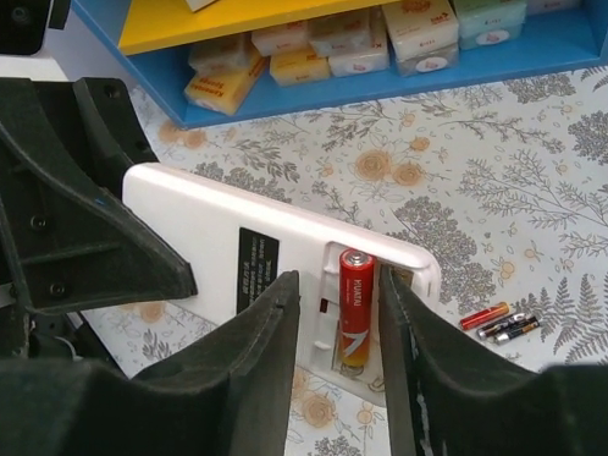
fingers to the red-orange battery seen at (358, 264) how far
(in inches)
0.5 inches.

